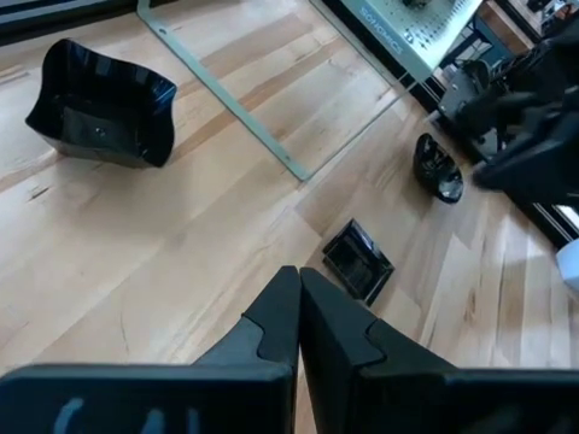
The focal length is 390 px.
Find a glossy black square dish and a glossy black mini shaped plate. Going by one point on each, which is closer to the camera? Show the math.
Glossy black square dish: at (357, 263), depth ≈ 35.6 cm
Glossy black mini shaped plate: at (103, 106), depth ≈ 29.8 cm
Compare the depths: 29.8 < 35.6
Closer to the camera: glossy black mini shaped plate
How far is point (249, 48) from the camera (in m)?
0.44
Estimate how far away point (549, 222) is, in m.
0.62
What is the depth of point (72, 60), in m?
0.27
